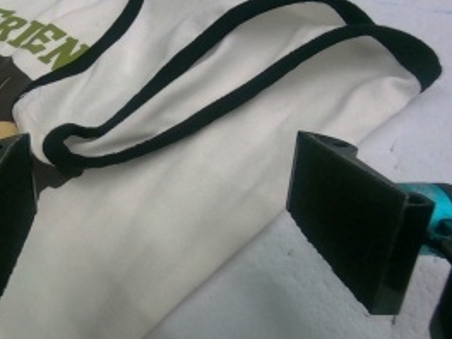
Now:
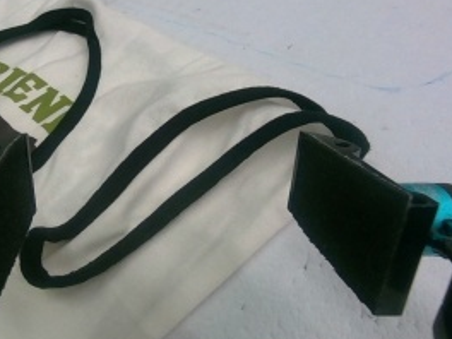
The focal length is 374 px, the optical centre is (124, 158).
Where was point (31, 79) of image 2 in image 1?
[50, 30]
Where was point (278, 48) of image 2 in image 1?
out of view
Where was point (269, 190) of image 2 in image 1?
[317, 127]
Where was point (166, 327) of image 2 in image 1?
[203, 274]
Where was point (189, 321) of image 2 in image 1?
[228, 267]
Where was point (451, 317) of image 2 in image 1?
on the gripper
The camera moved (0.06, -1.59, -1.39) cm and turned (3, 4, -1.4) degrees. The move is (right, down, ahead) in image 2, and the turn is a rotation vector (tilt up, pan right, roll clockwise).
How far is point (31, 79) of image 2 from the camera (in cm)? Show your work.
Same point in image 1: (50, 30)
Lens distortion: small
Corrected for the turn = (50, 30) rotated by (-3, -4, 1.4) degrees = (27, 48)
Parallax in y = 48 − 79 = -31 px
Pixels from centre = 48 − 158 = -110 px
Depth = (focal length × move down − pixels from centre × move ahead) ÷ parallax = (374 × (-1.59) − (-110) × (-1.39)) ÷ (-31) = (-594.66 − 152.9) ÷ (-31) = -747.56 ÷ (-31) = 24.1 cm
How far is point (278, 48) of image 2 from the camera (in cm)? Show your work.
Same point in image 1: out of view, so can't triangulate
Depth ≈ 22.2 cm
